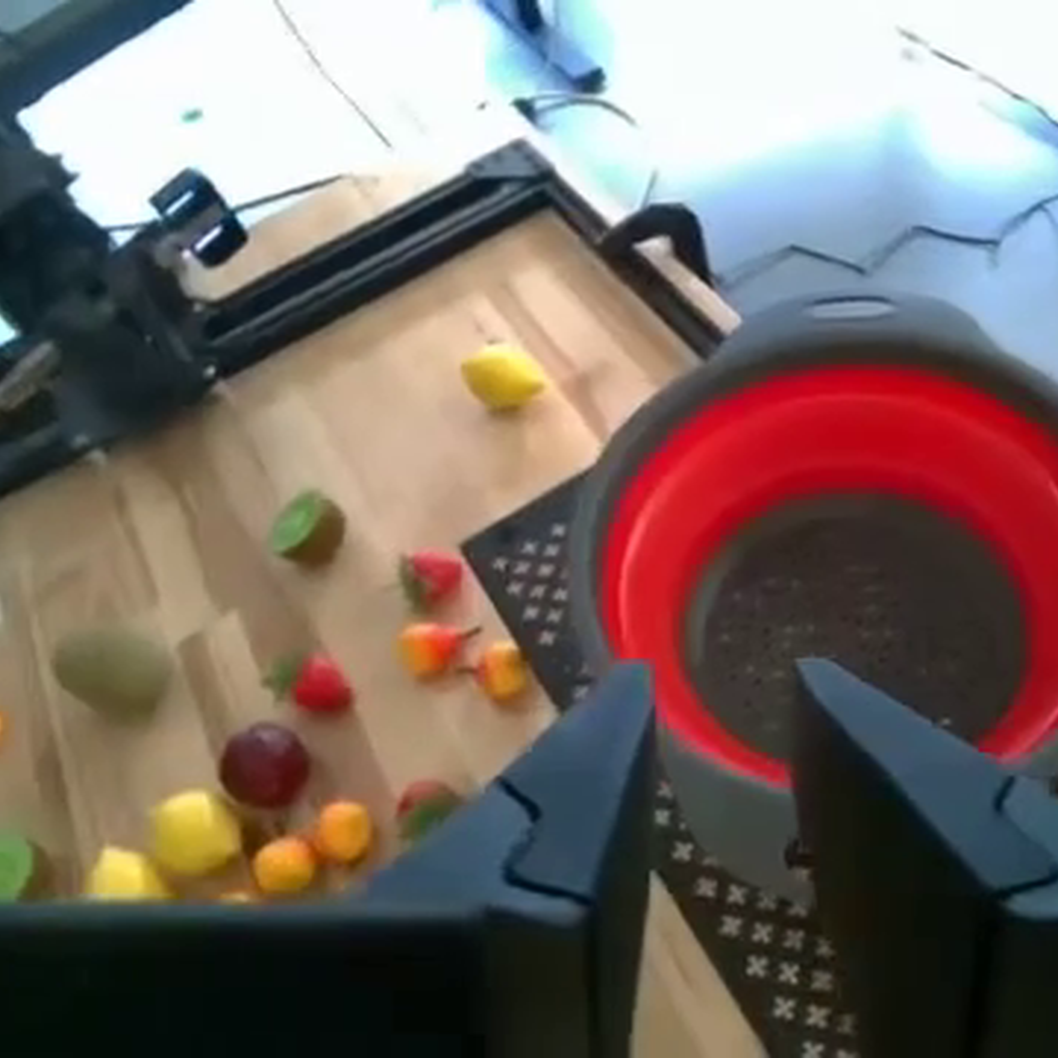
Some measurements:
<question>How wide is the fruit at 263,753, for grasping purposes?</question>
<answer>0.046 m.</answer>
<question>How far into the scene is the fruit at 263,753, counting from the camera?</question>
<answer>0.523 m.</answer>
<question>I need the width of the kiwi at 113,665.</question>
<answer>0.066 m.</answer>
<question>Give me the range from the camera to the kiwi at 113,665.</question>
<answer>0.575 m.</answer>
